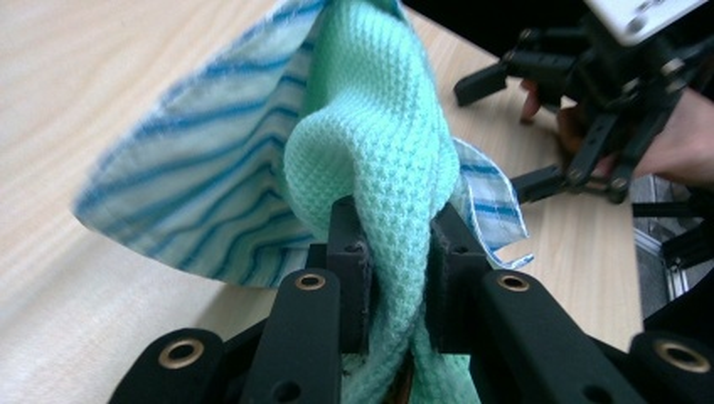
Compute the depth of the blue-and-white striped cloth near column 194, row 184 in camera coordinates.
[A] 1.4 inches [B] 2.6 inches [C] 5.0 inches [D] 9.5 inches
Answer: C
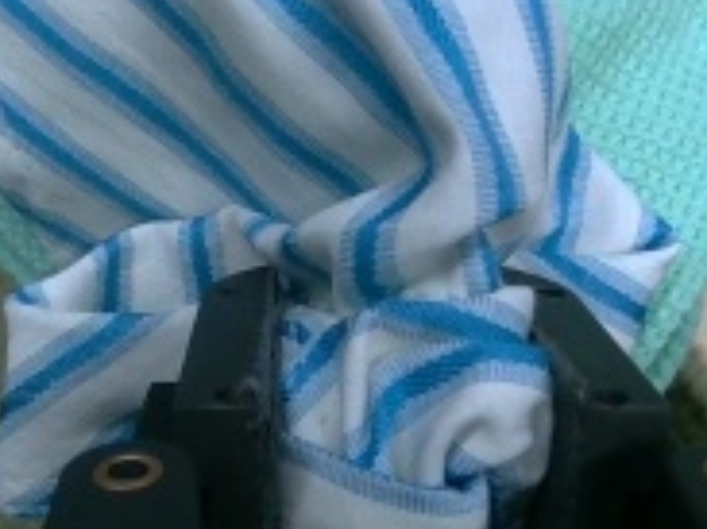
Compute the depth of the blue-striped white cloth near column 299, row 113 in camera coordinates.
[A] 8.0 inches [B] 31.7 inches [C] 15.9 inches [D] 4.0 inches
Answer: D
